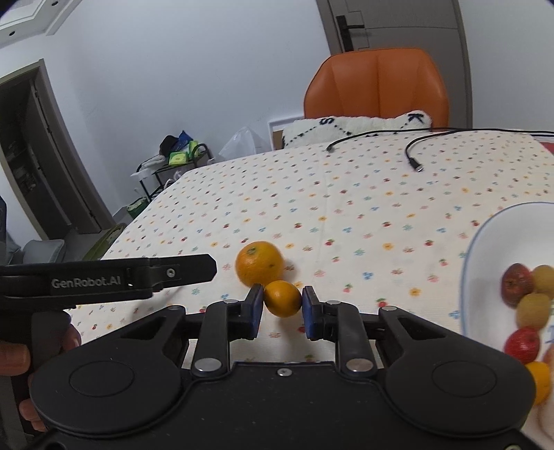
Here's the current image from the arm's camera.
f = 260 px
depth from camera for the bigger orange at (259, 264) That's 19.1 cm.
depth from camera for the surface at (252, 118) That's 164.0 cm.
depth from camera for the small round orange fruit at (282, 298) That's 13.0 cm.
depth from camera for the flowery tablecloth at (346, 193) That's 28.8 cm.
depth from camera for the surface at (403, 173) That's 29.4 cm.
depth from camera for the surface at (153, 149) That's 191.8 cm.
